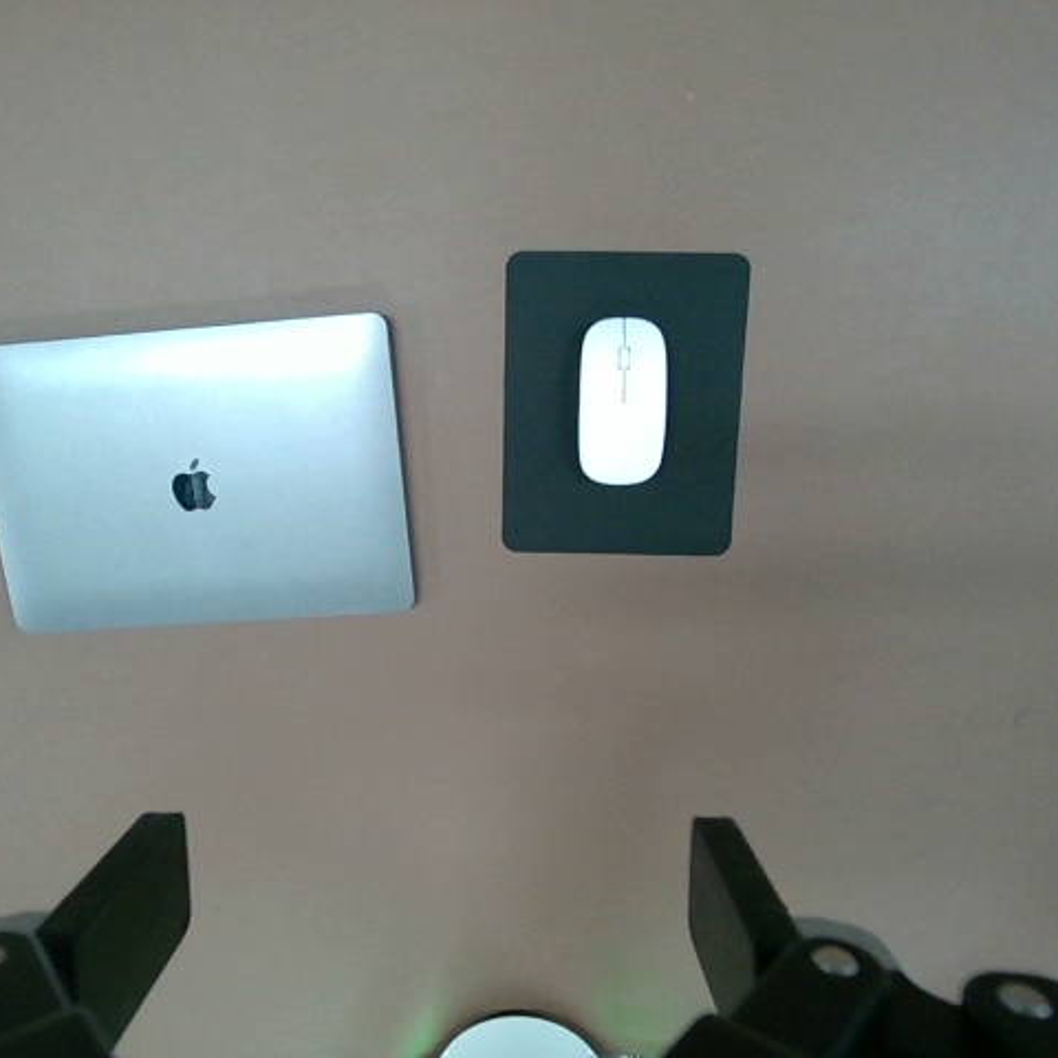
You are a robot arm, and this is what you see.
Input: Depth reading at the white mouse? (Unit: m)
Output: 0.570 m.
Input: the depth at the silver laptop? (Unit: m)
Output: 0.611 m.
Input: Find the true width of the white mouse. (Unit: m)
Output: 0.058 m.
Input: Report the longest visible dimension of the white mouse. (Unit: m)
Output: 0.111 m.
